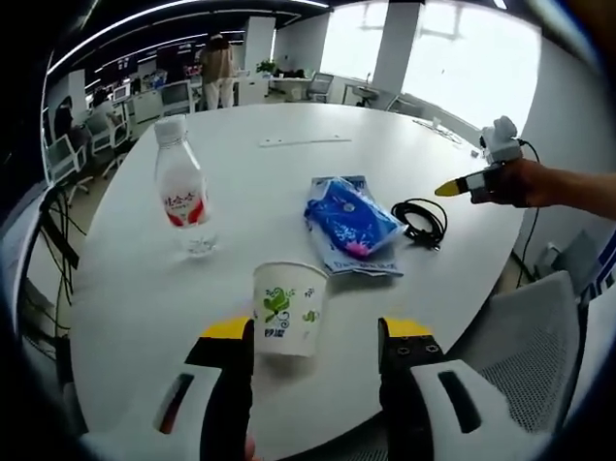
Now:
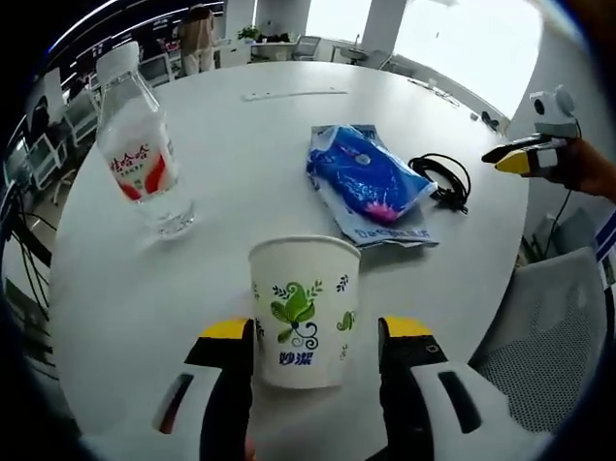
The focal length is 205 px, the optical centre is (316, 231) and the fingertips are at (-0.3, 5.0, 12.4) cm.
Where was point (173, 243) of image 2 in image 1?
[199, 261]
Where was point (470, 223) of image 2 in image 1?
[440, 258]
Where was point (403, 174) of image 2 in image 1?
[378, 220]
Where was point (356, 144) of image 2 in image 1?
[344, 195]
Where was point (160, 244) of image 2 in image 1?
[189, 261]
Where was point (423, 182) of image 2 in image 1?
[393, 226]
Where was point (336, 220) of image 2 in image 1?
[320, 254]
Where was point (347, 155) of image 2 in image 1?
[337, 204]
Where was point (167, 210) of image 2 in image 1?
[200, 237]
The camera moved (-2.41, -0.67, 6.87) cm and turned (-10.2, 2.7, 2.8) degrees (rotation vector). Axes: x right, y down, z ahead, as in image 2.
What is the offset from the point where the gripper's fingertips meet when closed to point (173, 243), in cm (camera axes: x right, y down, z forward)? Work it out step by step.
Same point in image 1: (199, 261)
Lens distortion: too large to triangulate
Depth by eye ~ 16.0 cm
Right of the camera ~ -13.6 cm
Down from the camera ~ 1.2 cm
Offset = (right, down, depth) - fingertips = (-13.6, 1.2, 16.0) - (-0.3, 5.0, 12.4) = (-13.3, -3.8, 3.6) cm
If I closed now, would that point be between the fingertips? no
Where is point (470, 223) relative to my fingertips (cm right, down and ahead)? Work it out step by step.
Same point in image 1: (440, 258)
Lens distortion: too large to triangulate
Depth by eye ~ 23.7 cm
Right of the camera ~ 22.3 cm
Down from the camera ~ -1.2 cm
Offset = (right, down, depth) - fingertips = (22.3, -1.2, 23.7) - (-0.3, 5.0, 12.4) = (22.6, -6.2, 11.3) cm
If I closed now, would that point be between the fingertips? no
